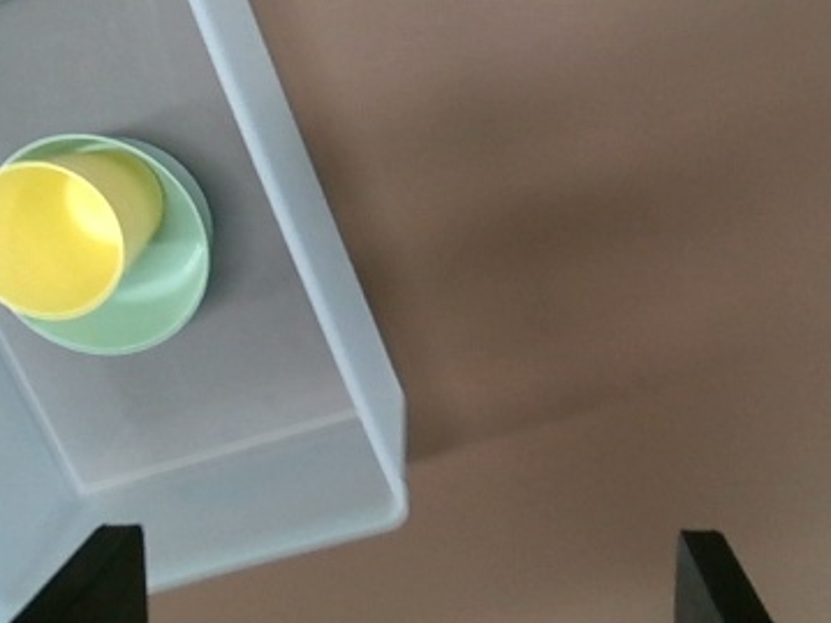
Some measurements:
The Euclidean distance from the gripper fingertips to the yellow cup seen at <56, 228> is 34 cm.
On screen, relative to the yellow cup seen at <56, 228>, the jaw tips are lower.
